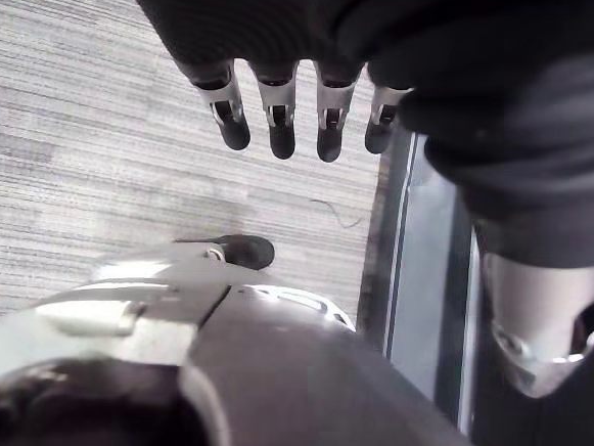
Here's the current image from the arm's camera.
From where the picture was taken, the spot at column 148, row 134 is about 57 centimetres away.
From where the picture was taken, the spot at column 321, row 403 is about 8 centimetres away.
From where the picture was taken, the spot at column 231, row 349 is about 10 centimetres away.
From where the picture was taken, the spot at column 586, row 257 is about 6 centimetres away.
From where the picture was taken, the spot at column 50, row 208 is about 53 centimetres away.
